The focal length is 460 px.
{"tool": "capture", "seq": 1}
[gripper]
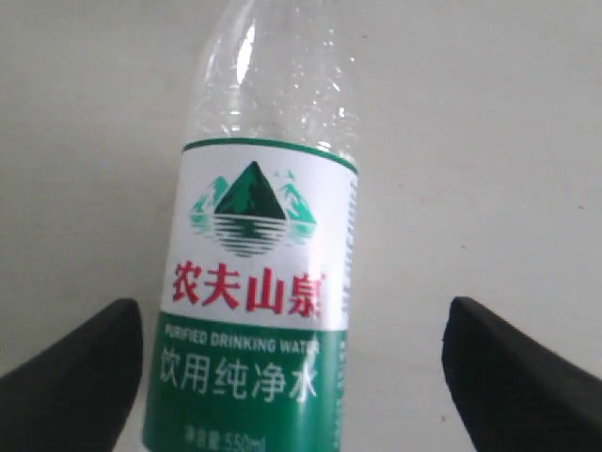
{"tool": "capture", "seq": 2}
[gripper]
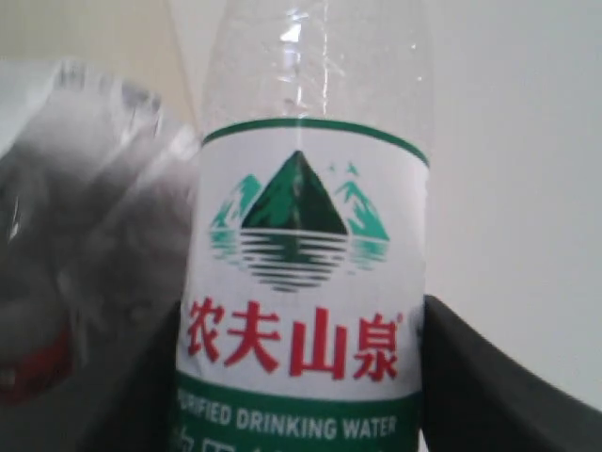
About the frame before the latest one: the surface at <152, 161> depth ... 19.8 cm.
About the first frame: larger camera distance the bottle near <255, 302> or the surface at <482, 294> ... The surface at <482, 294>.
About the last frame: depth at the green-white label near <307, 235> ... 8.9 cm.
